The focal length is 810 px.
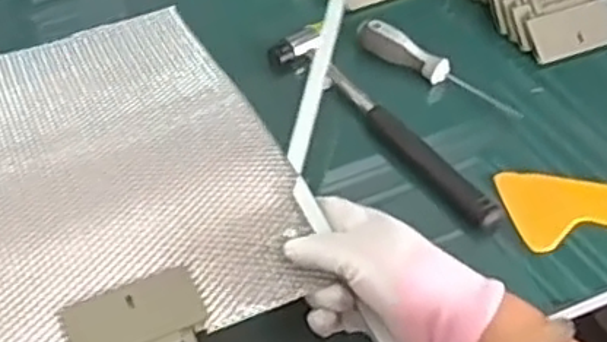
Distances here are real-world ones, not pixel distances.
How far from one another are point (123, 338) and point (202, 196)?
0.398 ft

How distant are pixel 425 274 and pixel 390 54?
0.942 ft

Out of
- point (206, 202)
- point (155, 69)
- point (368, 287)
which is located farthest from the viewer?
point (155, 69)

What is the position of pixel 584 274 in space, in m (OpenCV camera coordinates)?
(0.325, 0.118, 1.024)

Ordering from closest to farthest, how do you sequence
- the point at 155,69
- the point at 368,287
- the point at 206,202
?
the point at 368,287, the point at 206,202, the point at 155,69

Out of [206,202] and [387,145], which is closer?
[206,202]

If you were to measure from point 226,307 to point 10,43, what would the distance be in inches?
18.60

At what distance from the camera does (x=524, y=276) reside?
1087 millimetres

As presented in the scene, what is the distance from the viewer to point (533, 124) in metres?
0.965

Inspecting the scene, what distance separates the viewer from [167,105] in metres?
0.633

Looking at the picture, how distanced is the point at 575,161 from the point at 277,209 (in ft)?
1.647

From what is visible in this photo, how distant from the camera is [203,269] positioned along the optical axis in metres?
0.537

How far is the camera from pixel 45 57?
2.247ft

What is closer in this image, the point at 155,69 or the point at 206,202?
the point at 206,202

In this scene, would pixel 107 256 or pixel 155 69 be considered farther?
pixel 155 69

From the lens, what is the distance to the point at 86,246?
548mm

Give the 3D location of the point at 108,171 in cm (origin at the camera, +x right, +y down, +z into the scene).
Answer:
(-14.5, 0.1, 59.2)

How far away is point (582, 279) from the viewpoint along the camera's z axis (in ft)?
3.380

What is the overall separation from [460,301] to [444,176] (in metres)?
0.181

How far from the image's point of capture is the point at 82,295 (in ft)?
1.703

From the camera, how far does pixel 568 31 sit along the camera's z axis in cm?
74.3

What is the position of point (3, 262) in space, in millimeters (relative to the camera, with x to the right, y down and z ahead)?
(-201, 62, 530)

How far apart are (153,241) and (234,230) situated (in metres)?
0.055
